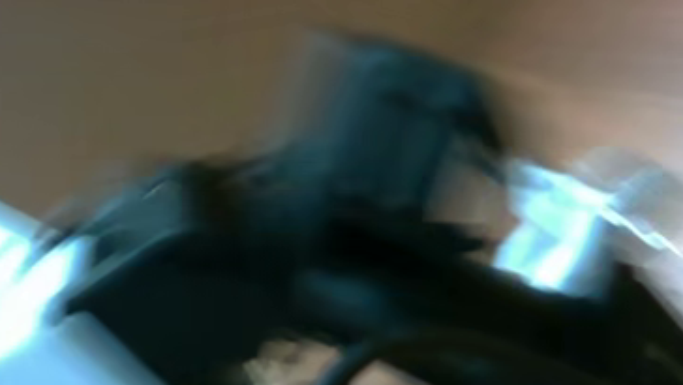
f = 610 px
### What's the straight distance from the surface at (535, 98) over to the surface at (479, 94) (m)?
Straight-line distance, the surface at (535, 98) to the surface at (479, 94): 0.455 metres.

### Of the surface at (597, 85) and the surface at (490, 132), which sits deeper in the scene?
In this photo, of the surface at (597, 85) and the surface at (490, 132), the more distant one is the surface at (597, 85).

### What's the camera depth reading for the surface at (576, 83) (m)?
The surface at (576, 83) lies at roughly 0.605 metres from the camera.

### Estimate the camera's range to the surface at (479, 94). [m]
Measured from the camera, the surface at (479, 94) is 0.216 metres away.

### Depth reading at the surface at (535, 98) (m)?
The distance from the camera to the surface at (535, 98) comes out to 0.641 metres.

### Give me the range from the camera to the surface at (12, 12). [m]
From the viewpoint of this photo, the surface at (12, 12) is 0.677 metres away.

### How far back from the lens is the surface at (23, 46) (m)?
From the lens, the surface at (23, 46) is about 0.693 metres away.

